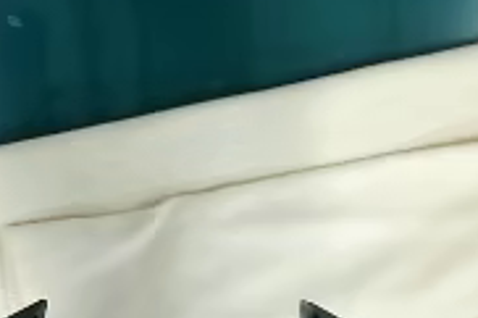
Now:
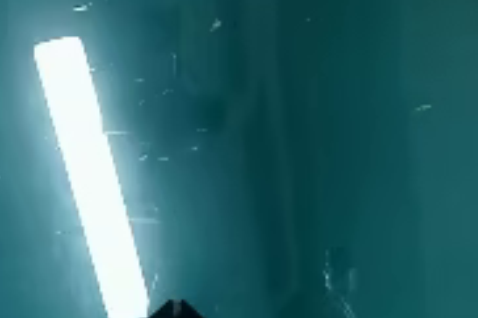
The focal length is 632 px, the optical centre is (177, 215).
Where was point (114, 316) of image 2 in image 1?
out of view
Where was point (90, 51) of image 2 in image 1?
out of view
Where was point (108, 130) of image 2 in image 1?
out of view
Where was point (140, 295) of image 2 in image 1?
out of view
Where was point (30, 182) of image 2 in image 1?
out of view
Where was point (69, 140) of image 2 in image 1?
out of view
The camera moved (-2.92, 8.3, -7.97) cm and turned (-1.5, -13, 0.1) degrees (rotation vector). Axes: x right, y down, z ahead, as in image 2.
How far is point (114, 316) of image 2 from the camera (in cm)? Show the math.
Match in image 1: out of view, so can't triangulate
Depth ≈ 40.9 cm
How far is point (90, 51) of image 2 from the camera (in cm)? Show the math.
Match in image 1: out of view, so can't triangulate
Depth ≈ 36.7 cm
